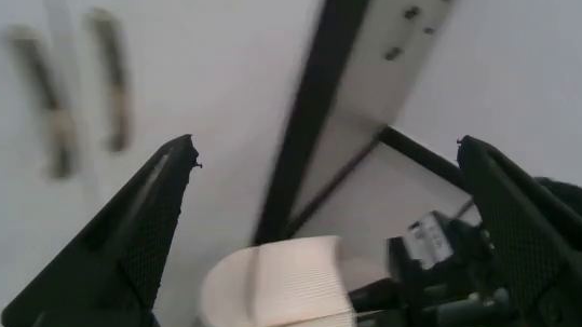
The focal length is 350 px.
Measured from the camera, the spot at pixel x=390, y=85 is 0.892 meters away.
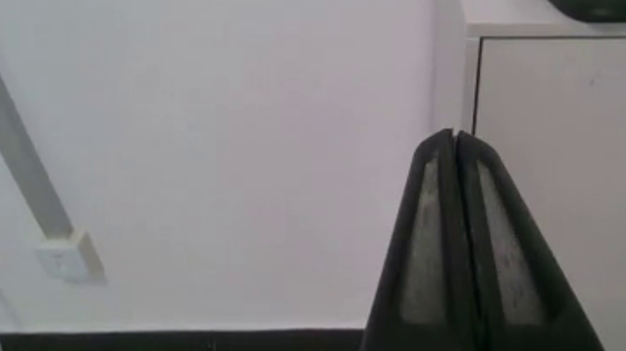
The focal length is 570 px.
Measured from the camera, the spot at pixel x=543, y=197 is 0.403 meters away.
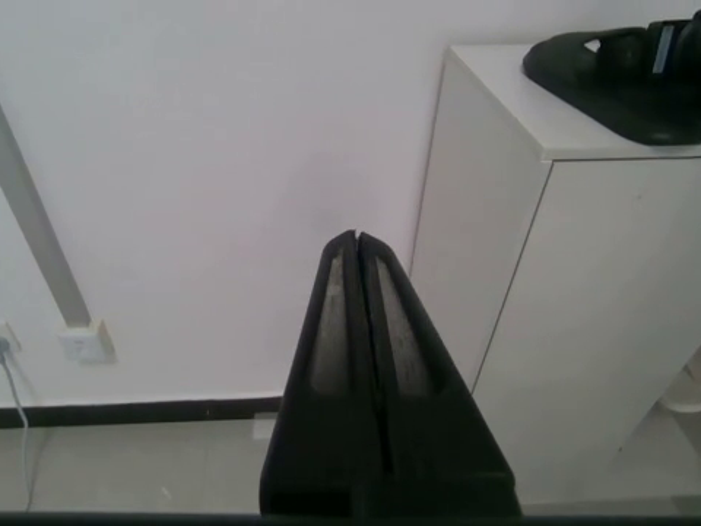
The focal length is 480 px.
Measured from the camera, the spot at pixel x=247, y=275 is 0.678 meters away.
